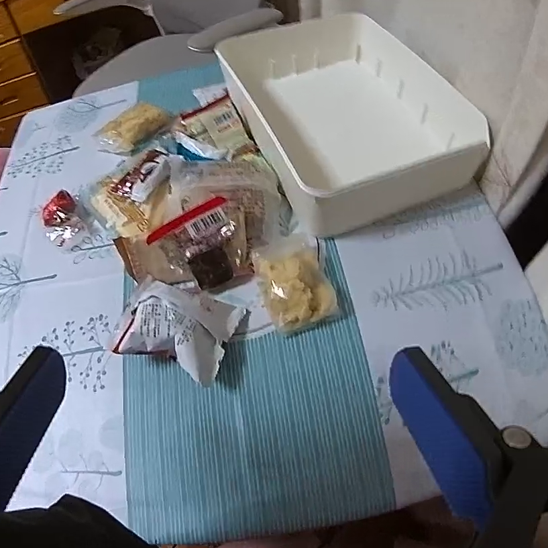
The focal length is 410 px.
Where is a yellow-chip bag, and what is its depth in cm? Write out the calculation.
Location: (294, 285)
Edges: (259, 296), (322, 270)
Span in the image = √((322 − 259)² + (296 − 270)²) = 68 px
True span ≈ 6.6 cm
Depth = focal length × true span / span in the image = 410 × 6.6 / 68 = 39.8 cm
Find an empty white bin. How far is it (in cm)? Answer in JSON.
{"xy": [354, 127], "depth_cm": 52.8}
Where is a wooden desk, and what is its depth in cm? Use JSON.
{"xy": [12, 33], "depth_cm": 115.4}
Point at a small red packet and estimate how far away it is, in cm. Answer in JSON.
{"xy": [59, 211], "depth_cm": 47.9}
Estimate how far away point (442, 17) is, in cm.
41.0
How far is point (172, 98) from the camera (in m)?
0.622
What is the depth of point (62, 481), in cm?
32.1
